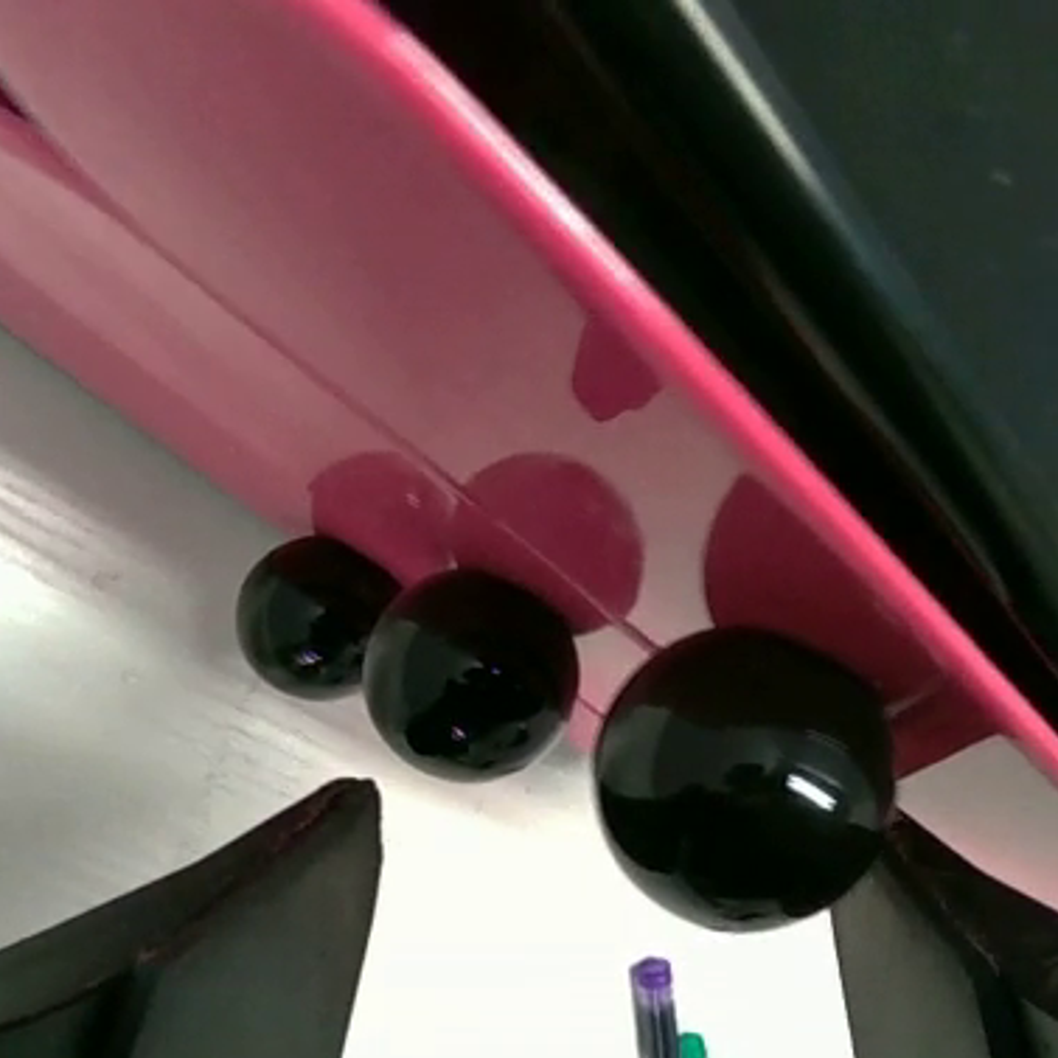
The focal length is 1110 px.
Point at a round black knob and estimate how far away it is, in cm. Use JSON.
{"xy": [745, 750], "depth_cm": 10.6}
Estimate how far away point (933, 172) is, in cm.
7.0
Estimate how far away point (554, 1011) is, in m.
0.296
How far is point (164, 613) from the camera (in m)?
0.222
